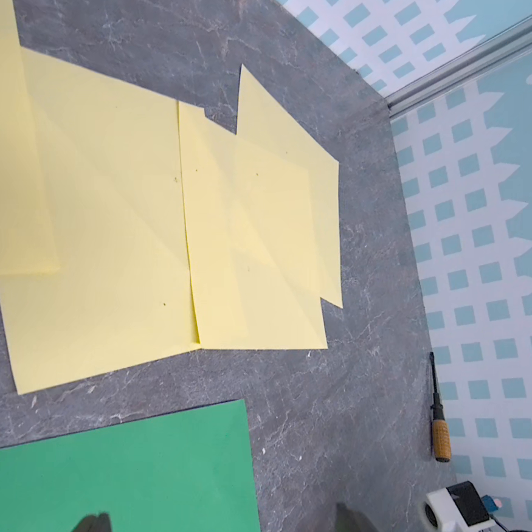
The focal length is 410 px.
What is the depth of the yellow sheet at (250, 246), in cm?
36.4
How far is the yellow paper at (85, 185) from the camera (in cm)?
25.2
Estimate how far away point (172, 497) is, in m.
0.27
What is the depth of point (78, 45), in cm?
27.4
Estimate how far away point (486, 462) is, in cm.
68.5
